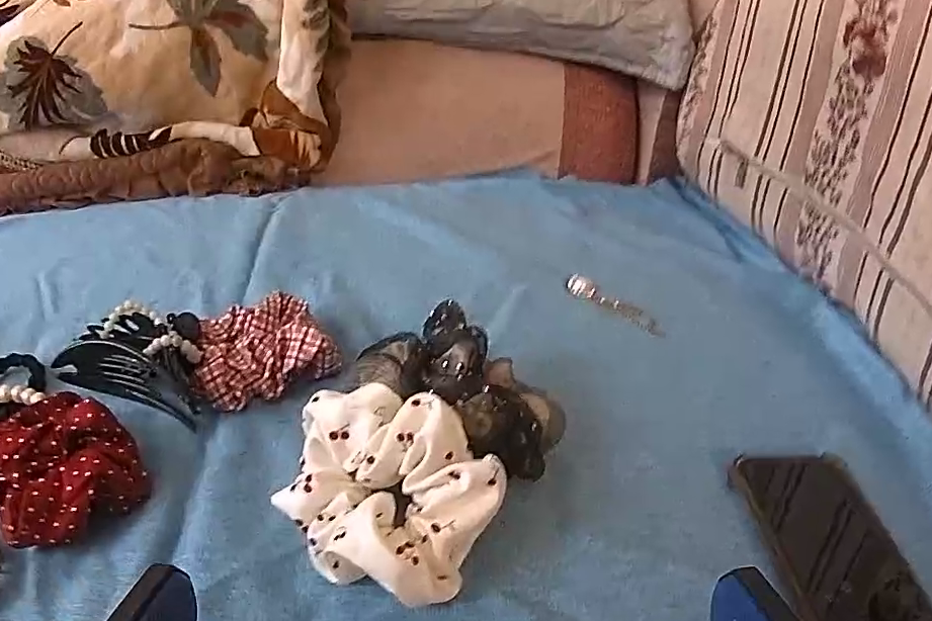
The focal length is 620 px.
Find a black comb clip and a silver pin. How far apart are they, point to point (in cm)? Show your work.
Black comb clip: pixel (128, 369), depth ≈ 30.4 cm
Silver pin: pixel (613, 303), depth ≈ 43.2 cm
Offset across the image ≈ 29.5 cm
Depth offset = 43.2 - 30.4 = 12.8 cm
Total distance = sqrt(offset across the image^2 + depth offset^2) = sqrt(29.5^2 + 12.8^2) = 32.2 cm
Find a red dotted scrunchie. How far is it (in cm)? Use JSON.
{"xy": [67, 465], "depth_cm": 23.7}
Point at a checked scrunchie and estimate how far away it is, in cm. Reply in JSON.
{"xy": [259, 349], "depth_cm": 32.0}
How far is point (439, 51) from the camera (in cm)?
57.6
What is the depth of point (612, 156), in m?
0.661
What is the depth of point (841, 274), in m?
0.411
